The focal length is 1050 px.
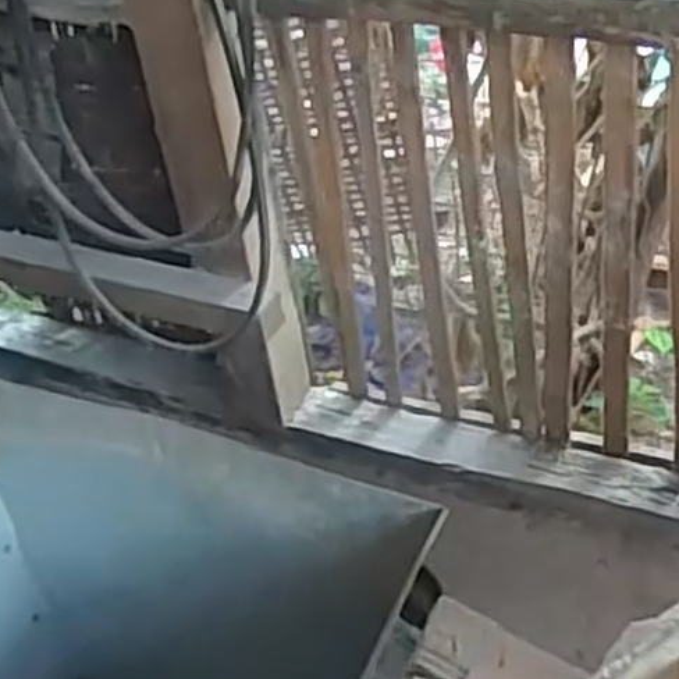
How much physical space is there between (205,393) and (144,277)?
271 millimetres

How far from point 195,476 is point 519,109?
70.3cm

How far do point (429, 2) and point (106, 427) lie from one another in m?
0.59

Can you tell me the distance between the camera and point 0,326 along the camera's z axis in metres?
1.70

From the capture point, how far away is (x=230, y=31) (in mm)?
998

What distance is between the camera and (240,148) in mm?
1078

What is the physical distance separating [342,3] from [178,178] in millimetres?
304

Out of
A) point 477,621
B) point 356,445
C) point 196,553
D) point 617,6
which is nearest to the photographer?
point 196,553

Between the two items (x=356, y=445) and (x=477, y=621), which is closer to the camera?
(x=477, y=621)

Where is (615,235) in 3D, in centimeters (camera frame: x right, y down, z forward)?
(30.2, -11.4, 112.7)

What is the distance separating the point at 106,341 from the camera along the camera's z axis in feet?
5.40

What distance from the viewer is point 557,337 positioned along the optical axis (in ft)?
4.08

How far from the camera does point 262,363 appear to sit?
52.75 inches

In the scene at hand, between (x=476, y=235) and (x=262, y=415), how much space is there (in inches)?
16.27

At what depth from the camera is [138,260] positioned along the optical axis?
1.29m

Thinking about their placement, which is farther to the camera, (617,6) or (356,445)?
(356,445)

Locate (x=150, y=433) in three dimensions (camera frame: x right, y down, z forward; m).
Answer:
(-0.089, 0.043, 0.510)

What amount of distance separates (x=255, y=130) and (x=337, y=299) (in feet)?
1.14

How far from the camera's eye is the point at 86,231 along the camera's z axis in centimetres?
124.6

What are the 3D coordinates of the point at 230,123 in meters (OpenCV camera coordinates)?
(-0.117, -0.234, 1.111)

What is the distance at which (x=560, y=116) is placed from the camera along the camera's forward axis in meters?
1.06

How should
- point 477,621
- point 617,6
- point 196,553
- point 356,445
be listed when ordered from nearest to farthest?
point 196,553 → point 477,621 → point 617,6 → point 356,445
